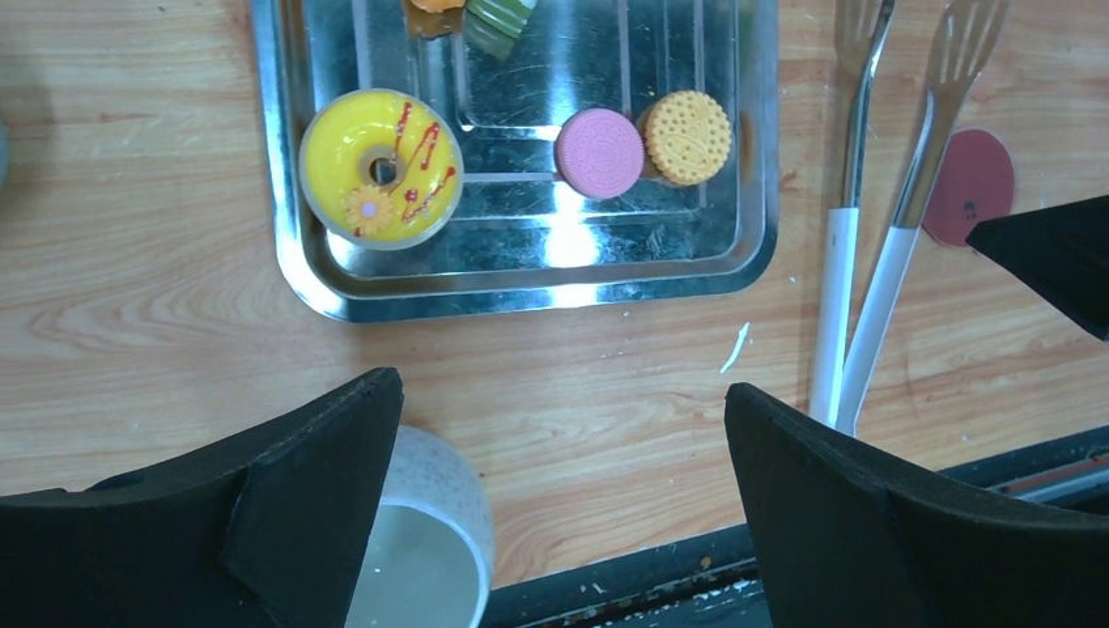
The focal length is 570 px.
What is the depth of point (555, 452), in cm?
30.6
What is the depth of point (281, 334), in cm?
26.1
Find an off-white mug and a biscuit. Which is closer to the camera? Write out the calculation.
Off-white mug: pixel (425, 578), depth ≈ 25.6 cm
Biscuit: pixel (687, 124), depth ≈ 29.4 cm
Depths: 25.6 < 29.4
Closer to the camera: off-white mug
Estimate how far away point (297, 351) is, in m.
0.26
